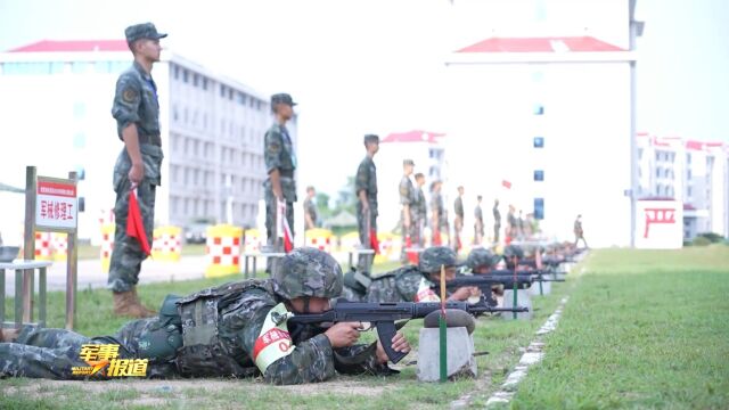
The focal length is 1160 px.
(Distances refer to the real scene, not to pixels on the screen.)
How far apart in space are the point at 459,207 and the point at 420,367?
31.4m

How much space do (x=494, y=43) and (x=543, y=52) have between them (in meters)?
3.41

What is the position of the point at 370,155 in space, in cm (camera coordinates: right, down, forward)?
(10, -79, 1858)

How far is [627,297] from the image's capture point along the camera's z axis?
14211 mm

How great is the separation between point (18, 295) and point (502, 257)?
33.8 feet

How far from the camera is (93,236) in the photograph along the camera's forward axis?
78.6 m

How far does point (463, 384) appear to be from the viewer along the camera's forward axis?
6.36 meters

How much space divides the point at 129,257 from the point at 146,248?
0.61 ft

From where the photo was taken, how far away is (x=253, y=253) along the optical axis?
1438 centimetres

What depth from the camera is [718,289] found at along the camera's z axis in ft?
49.8

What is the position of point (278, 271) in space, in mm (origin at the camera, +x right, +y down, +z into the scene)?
(-497, 385, 6727)

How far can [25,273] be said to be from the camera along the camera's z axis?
8703mm

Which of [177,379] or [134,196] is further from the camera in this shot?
[134,196]

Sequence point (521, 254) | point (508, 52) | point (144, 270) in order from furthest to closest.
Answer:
point (508, 52) → point (144, 270) → point (521, 254)

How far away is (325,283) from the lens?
657cm

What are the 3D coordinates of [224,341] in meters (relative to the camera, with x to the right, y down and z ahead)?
(-0.81, 0.79, 6.73)

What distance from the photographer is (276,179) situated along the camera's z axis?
1421cm

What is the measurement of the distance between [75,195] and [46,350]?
10.3ft

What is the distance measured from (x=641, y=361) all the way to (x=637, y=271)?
1667 cm

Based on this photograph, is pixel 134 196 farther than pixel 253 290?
Yes

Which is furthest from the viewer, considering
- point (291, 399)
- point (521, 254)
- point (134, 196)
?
point (521, 254)

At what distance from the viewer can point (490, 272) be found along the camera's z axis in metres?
12.8

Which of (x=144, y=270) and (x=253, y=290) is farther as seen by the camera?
(x=144, y=270)
